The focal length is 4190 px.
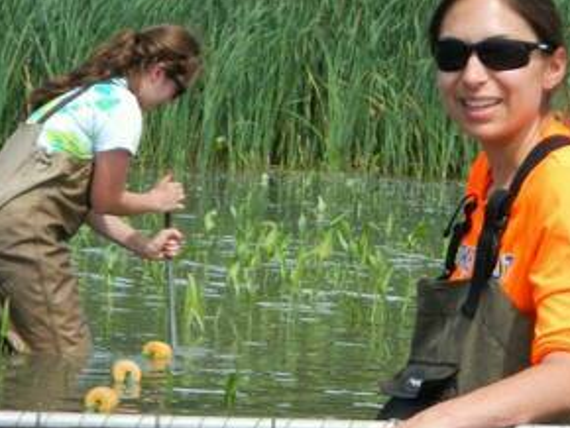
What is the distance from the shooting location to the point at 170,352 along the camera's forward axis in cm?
1569

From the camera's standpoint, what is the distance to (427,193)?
27581 mm

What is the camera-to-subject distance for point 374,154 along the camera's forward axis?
97.4ft

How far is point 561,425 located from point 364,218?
692 inches

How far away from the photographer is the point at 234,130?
28712 millimetres

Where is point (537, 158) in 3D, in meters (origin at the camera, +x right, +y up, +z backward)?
(0.41, 0.09, -6.87)

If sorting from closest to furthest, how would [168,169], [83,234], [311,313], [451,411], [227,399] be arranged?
[451,411], [227,399], [311,313], [83,234], [168,169]

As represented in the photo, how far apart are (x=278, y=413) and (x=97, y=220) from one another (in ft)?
7.88

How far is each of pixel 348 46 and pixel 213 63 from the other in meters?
1.54

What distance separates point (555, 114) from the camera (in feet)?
24.1

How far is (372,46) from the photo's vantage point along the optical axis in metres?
29.3

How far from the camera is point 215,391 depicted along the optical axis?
1506 centimetres

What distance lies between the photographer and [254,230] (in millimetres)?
21894

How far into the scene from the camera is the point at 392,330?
17730 millimetres

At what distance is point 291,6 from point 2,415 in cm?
2286

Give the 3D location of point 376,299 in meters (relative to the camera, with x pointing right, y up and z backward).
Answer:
(0.41, -0.38, -18.80)

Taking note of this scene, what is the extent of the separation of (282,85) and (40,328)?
43.2ft

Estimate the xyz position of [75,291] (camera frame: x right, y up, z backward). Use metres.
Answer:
(-0.82, -0.30, -16.40)

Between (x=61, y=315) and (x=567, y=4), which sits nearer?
(x=61, y=315)

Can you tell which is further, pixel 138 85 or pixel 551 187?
pixel 138 85

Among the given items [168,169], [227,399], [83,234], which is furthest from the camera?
[168,169]

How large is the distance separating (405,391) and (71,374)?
8.55 meters
